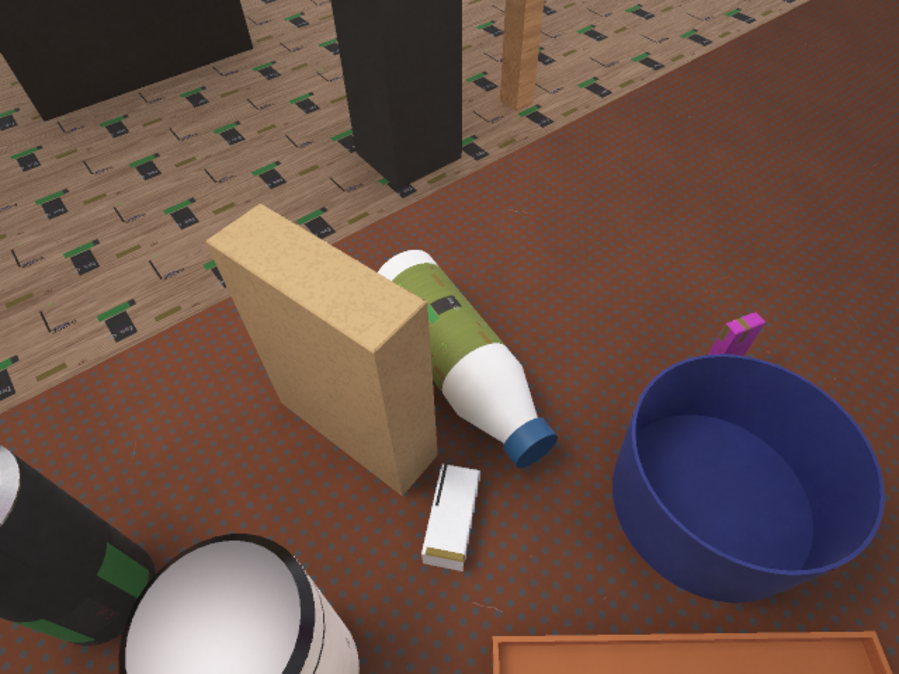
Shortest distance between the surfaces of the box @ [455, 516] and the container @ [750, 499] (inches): 3
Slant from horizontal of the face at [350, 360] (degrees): 90
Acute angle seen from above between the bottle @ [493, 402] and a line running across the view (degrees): 59
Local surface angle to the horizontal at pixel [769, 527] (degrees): 0
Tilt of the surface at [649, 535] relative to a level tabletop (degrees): 87
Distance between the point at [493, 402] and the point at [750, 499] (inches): 6
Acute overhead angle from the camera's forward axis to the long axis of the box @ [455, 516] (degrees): 12
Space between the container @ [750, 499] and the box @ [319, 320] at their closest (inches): 4
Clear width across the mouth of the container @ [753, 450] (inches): 5
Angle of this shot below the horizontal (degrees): 53
